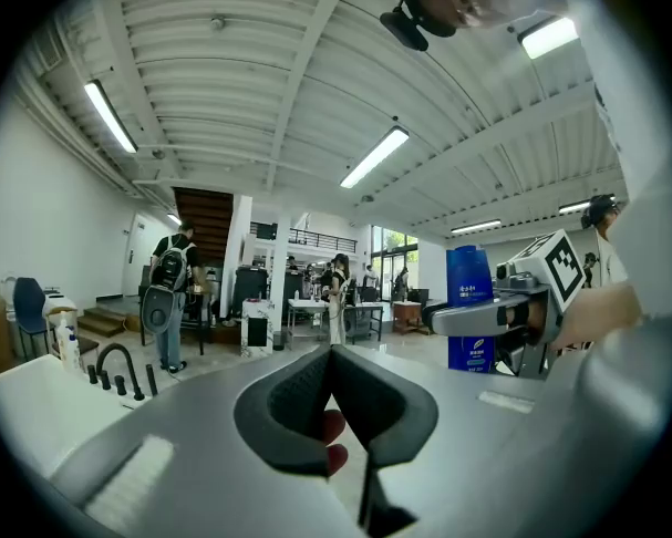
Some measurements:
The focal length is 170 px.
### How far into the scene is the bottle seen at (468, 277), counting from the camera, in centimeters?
14.0 cm

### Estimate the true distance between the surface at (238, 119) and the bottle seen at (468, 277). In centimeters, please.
238.6 cm

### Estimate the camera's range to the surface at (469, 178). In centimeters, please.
200.5 cm

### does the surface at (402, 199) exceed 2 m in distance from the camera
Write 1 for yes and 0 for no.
1

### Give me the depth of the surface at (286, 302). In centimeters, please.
302.6 cm

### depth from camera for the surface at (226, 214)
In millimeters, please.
3116 mm

